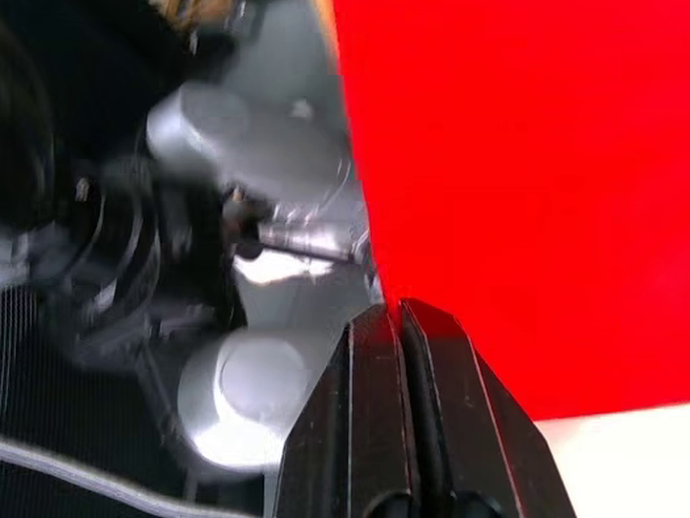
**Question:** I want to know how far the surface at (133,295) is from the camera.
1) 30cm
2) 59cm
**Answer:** 1

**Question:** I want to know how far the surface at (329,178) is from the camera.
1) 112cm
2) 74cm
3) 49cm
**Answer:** 3

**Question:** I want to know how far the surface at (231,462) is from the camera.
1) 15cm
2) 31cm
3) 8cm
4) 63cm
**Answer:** 2

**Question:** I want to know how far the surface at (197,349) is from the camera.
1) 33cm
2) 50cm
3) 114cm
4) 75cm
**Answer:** 1

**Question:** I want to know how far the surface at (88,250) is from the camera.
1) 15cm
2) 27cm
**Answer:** 2

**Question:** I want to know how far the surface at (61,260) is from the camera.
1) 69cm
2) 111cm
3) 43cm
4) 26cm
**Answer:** 4

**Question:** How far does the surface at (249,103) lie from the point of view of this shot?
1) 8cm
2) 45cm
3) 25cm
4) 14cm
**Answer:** 2

